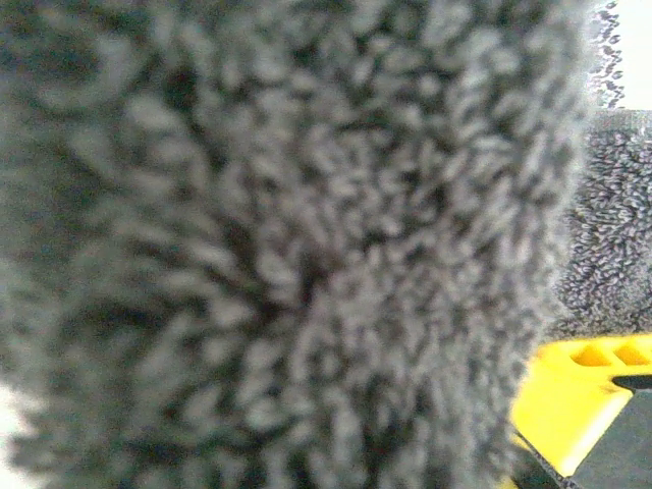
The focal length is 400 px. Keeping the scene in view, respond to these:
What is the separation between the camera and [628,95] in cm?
63.0

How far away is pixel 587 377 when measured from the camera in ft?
0.371

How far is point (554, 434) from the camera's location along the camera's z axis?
0.381 ft

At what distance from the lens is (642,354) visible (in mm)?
120

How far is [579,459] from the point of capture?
11.3 centimetres

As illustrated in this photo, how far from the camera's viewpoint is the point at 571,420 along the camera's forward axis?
0.371ft

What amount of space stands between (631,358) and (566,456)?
37mm

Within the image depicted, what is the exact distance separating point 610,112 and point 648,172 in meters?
0.114

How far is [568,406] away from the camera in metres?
0.114

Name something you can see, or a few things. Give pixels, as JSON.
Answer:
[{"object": "grey cloth", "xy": [285, 245]}]

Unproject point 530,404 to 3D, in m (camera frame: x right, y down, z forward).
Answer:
(0.064, 0.048, 0.121)

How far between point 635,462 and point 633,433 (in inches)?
0.44

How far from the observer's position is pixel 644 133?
614 mm

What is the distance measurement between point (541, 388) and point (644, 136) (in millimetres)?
695

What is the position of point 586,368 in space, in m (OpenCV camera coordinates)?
(0.078, 0.035, 0.116)
